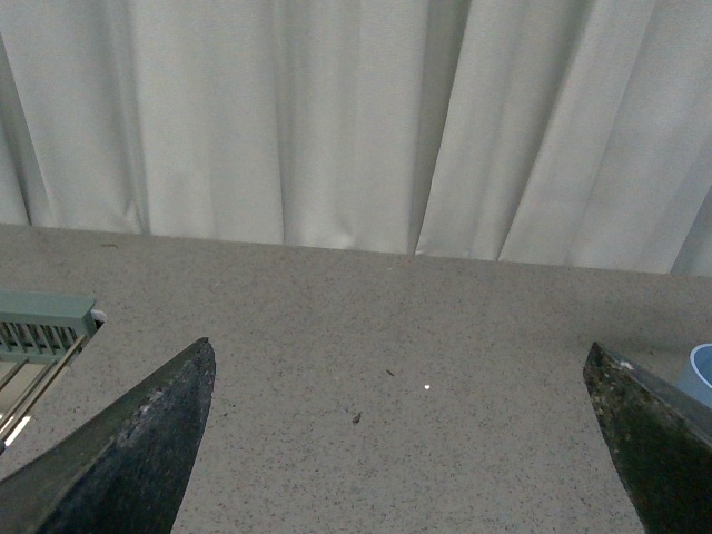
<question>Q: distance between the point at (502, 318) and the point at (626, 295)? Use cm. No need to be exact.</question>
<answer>approx. 21 cm</answer>
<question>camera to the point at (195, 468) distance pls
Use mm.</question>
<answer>approx. 363 mm</answer>
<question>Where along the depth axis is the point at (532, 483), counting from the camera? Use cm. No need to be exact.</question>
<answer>approx. 37 cm</answer>
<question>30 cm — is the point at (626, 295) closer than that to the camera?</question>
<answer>no</answer>
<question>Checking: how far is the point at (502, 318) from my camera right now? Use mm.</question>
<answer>approx. 556 mm</answer>
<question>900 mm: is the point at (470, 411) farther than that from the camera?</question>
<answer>no</answer>
